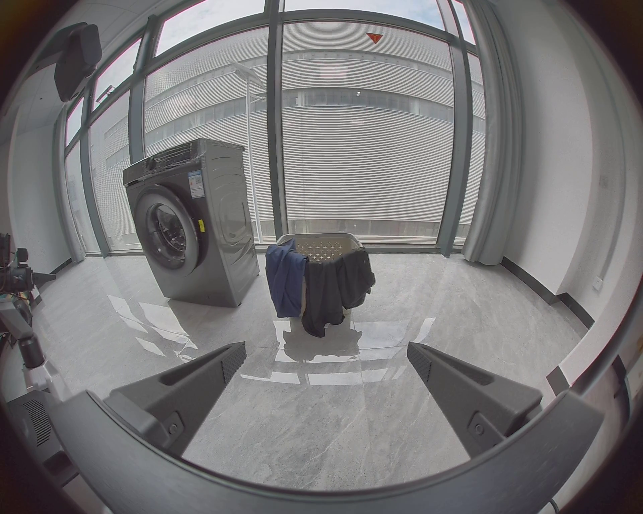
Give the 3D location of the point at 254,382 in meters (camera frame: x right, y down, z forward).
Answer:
(-0.248, 0.466, 0.531)

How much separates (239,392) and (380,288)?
0.904 meters

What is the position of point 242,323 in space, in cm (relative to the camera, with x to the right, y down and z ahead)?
(-39.5, 33.6, 78.9)

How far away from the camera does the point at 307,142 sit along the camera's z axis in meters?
1.181

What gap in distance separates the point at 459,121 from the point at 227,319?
7.118 feet

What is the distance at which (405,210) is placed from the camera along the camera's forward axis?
4.633 ft

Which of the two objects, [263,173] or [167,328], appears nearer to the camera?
[167,328]

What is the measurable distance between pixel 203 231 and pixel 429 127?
1730 millimetres

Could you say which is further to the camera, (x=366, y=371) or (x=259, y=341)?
(x=259, y=341)

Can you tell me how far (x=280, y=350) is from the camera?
2.189 ft

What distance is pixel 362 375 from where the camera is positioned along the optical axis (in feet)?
1.849

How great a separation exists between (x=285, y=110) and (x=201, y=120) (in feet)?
2.361

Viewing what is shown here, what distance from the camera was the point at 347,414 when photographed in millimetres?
439

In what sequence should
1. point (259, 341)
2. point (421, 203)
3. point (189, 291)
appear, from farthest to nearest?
1. point (421, 203)
2. point (189, 291)
3. point (259, 341)

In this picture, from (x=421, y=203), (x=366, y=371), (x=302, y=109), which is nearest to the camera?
(x=366, y=371)

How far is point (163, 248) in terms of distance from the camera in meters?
0.741

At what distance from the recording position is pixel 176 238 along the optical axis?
0.772m

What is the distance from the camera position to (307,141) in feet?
3.863

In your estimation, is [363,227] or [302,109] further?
[363,227]

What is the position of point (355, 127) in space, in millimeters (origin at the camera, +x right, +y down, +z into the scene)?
(251, -974, 1122)

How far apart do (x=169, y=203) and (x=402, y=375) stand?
1174mm

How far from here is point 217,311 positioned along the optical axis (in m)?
0.859

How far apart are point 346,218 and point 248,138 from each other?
1.028 meters
